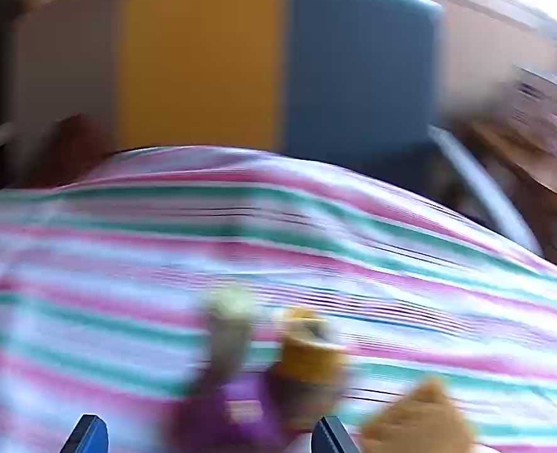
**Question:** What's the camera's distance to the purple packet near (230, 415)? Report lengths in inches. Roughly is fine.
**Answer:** 8 inches

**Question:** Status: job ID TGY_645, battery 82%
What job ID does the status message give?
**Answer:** The job ID is TGY_645.

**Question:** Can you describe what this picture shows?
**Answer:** A blurry view of a striped cloth with a purple item, a yellow-topped item and a tan item on it, with grey, yellow and blue panels behind and the tips of a gripper at the bottom edge.

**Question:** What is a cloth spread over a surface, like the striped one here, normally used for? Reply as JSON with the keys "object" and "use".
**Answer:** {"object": "striped cloth", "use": "covering and protecting a surface"}

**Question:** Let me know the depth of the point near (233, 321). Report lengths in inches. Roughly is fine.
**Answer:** 9 inches

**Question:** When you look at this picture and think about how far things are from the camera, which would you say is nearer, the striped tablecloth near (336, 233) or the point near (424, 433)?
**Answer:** the point near (424, 433)

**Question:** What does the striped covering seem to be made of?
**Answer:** It seems to be made of woven fabric.

